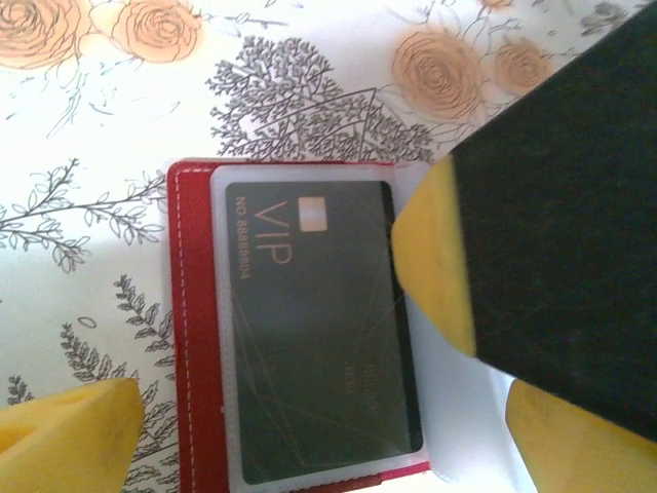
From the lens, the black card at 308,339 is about 118 millimetres away.
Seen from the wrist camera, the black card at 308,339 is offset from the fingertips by 9 millimetres to the left.
